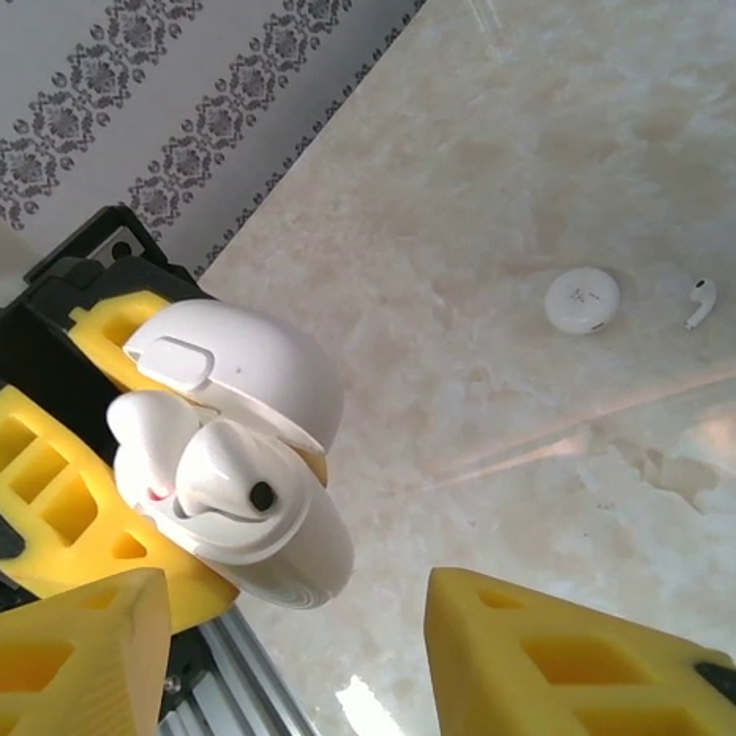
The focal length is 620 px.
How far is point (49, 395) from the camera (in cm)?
16.1
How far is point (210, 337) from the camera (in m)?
0.095
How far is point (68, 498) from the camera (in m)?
0.115
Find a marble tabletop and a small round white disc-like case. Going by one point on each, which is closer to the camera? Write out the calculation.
Marble tabletop: pixel (547, 153), depth ≈ 52.2 cm
Small round white disc-like case: pixel (582, 302), depth ≈ 42.5 cm
Depths: 42.5 < 52.2
Closer: small round white disc-like case
